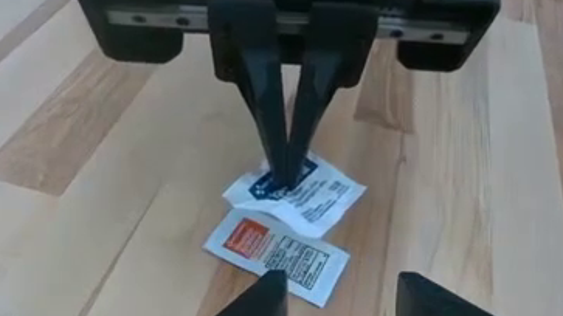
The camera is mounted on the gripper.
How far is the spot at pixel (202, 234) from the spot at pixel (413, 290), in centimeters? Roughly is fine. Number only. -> 17
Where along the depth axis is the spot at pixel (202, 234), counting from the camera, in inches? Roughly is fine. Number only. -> 10
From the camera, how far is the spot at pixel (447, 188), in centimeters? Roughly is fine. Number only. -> 28
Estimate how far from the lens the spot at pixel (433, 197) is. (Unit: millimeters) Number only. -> 279
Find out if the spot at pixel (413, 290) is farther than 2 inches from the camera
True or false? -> true
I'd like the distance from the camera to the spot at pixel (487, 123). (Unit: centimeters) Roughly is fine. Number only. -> 33
